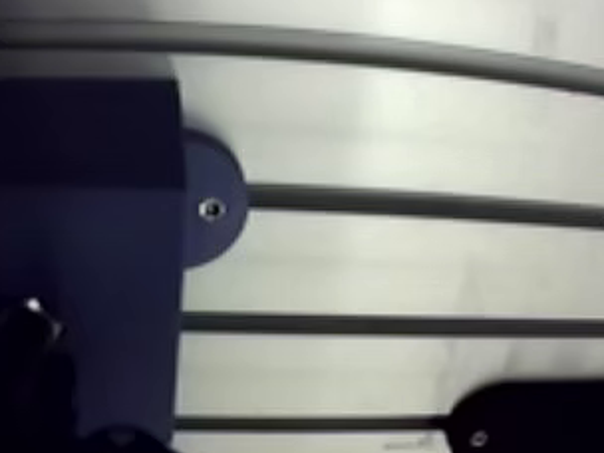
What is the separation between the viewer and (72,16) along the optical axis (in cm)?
20.0

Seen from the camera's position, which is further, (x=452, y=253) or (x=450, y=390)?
(x=450, y=390)

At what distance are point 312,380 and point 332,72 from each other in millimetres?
119

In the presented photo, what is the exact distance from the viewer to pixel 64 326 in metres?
0.17

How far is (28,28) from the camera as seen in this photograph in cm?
20.3

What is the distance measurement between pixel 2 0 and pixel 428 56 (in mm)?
126

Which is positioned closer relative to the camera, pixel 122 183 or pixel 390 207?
pixel 122 183

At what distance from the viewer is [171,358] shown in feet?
0.58

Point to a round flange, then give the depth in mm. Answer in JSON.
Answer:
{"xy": [209, 209], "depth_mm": 231}

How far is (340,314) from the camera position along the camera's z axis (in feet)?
0.90

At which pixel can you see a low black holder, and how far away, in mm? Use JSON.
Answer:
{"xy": [549, 432], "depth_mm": 294}

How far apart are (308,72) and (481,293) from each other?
107mm

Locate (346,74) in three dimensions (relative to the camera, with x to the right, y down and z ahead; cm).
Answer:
(1.4, -4.5, 22.3)

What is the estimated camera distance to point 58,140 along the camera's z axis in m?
0.17

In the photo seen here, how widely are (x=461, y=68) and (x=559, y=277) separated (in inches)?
3.62

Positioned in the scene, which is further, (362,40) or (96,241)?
(362,40)

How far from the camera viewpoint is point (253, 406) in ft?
0.93

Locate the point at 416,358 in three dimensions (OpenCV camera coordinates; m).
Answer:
(0.044, 0.049, 0.285)

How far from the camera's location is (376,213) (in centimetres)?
25.0
